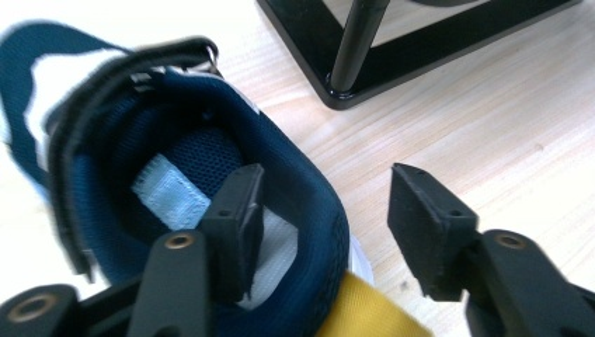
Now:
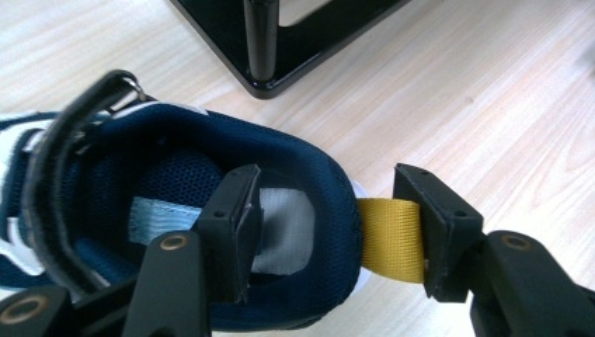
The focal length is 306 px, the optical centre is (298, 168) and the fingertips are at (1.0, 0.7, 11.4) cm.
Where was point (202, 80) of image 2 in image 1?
[280, 83]
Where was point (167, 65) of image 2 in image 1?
[250, 64]
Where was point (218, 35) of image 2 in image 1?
[304, 45]
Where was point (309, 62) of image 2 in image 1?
[383, 83]
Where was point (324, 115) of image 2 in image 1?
[391, 135]
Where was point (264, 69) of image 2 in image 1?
[344, 80]
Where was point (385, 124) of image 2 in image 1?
[450, 154]
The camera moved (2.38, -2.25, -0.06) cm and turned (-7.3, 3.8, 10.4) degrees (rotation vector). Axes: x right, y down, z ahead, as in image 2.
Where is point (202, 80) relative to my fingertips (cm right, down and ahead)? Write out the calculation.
Match in image 1: (280, 83)
Lens distortion: small
Corrected for the turn = (280, 83) rotated by (7.3, -3.8, -10.4) degrees = (239, 45)
Disparity in x = 239 − 202 = 37 px
Pixels from centre = 239 − 298 = -59 px
Depth = (focal length × move right − pixels from centre × move ahead) / disparity = (306 × 2.38 − (-59) × (-0.06)) / 37 = (728.28 − 3.54) / 37 = 724.74 / 37 = 19.6 cm
Right of the camera = (x − centre x) × depth / focal length = (202 − 298) × 19.6 / 306 = -6.1 cm
Down from the camera = (y − centre y) × depth / focal length = (80 − 168) × 19.6 / 306 = -5.6 cm
Offset = (right, down, depth) − fingertips = (-6.1, -5.6, 19.6) − (1.0, 0.7, 11.4) = (-7.1, -6.3, 8.2) cm
Between the fingers? no
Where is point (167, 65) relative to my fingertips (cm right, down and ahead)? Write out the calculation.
Match in image 1: (250, 64)
Lens distortion: small
Corrected for the turn = (250, 64) rotated by (7.3, -3.8, -10.4) degrees = (203, 30)
Disparity in x = 203 − 167 = 36 px
Pixels from centre = 203 − 298 = -95 px
Depth = (focal length × move right − pixels from centre × move ahead) / disparity = (306 × 2.38 − (-95) × (-0.06)) / 36 = (728.28 − 5.7) / 36 = 722.58 / 36 = 20.1 cm
Right of the camera = (x − centre x) × depth / focal length = (167 − 298) × 20.1 / 306 = -8.6 cm
Down from the camera = (y − centre y) × depth / focal length = (65 − 168) × 20.1 / 306 = -6.8 cm
Offset = (right, down, depth) − fingertips = (-8.6, -6.8, 20.1) − (1.0, 0.7, 11.4) = (-9.6, -7.5, 8.7) cm
Between the fingers? no
